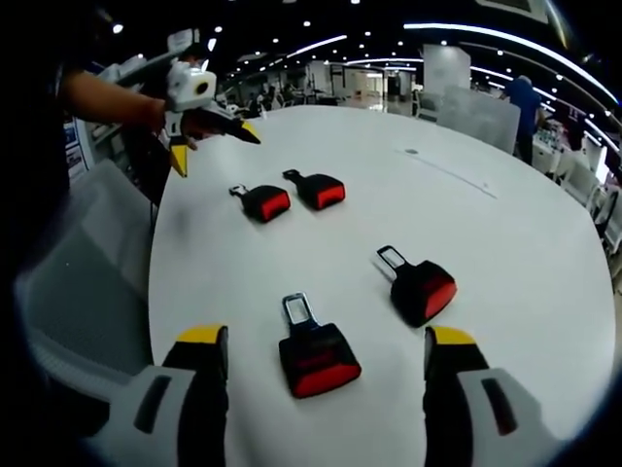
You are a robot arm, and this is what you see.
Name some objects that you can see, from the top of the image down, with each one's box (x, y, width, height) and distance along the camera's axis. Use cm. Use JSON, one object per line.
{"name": "white chair", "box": [415, 91, 27, 31], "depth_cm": 221.4}
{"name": "black red seatbelt buckle", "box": [283, 169, 63, 41], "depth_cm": 26.6}
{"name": "black red seatbelt buckle", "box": [229, 185, 62, 38], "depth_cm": 26.0}
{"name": "black red seatbelt buckle", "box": [377, 245, 81, 83], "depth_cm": 14.4}
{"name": "black red seatbelt buckle", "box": [279, 293, 83, 105], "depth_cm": 11.5}

